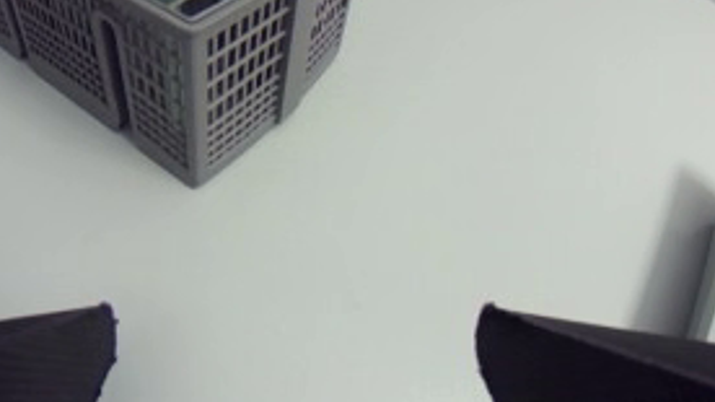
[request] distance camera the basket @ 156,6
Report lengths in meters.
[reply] 0.209 meters
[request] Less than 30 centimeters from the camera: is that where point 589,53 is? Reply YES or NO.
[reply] NO
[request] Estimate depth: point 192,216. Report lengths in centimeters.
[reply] 30.1 centimeters
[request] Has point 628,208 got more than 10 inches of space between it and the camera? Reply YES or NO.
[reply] YES
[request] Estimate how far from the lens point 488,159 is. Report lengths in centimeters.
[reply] 35.9 centimeters
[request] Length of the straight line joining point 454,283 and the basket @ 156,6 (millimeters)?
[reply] 201 millimeters
